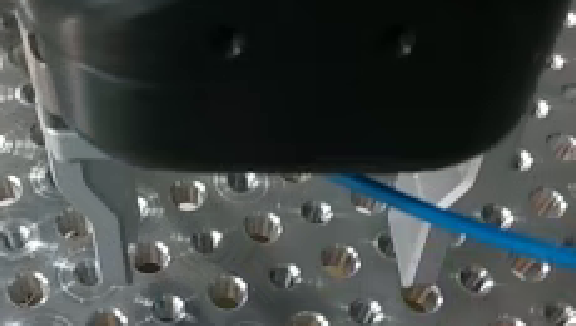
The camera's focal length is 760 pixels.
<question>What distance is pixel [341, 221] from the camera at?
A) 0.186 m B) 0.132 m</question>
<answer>A) 0.186 m</answer>
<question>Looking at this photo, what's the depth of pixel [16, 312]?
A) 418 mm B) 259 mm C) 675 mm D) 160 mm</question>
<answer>D) 160 mm</answer>
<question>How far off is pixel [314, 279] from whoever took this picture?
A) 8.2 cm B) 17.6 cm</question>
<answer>B) 17.6 cm</answer>
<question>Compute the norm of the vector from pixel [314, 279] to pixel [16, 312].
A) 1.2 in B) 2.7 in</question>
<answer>B) 2.7 in</answer>
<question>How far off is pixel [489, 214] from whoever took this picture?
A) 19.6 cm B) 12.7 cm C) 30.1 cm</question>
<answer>A) 19.6 cm</answer>
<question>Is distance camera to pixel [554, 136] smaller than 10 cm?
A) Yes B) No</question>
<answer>B) No</answer>
